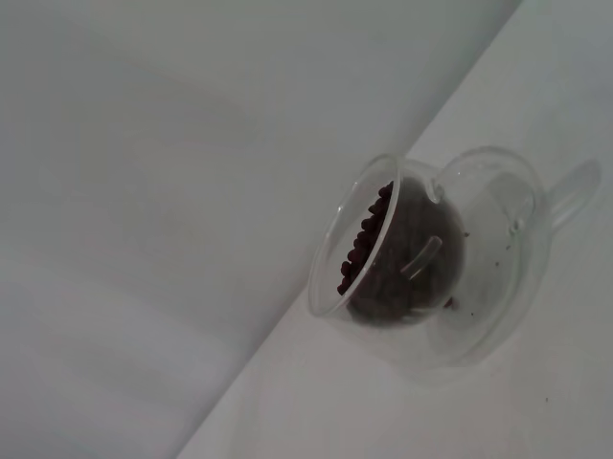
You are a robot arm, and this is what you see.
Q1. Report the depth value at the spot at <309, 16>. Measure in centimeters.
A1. 43.5

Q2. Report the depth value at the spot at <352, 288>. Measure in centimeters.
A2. 22.6

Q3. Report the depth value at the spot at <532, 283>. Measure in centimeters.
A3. 23.4

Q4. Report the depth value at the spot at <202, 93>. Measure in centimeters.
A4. 47.5

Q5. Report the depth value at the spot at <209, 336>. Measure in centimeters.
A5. 64.5

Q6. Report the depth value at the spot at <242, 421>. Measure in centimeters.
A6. 56.2

